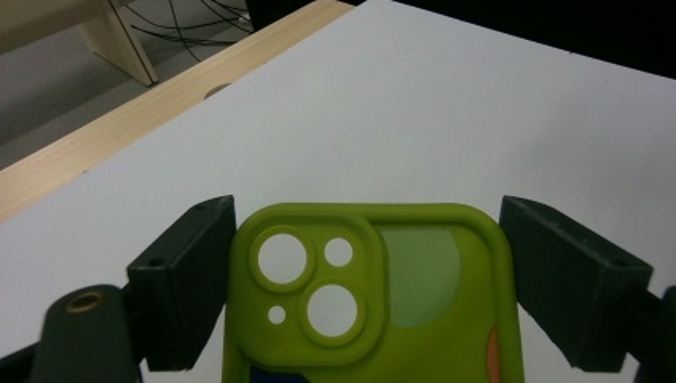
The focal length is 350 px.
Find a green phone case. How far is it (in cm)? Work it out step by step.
Location: (373, 294)
Edge pixels: (228, 292), (514, 292)
Size in pixels = 514 - 228 = 286 px
Real size: about 6.6 cm
Depth = focal length * real size / size in pixels = 350 * 6.6 / 286 = 8.1 cm
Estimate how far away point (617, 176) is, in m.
0.25
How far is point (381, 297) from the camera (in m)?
0.08
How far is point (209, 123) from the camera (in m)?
0.32
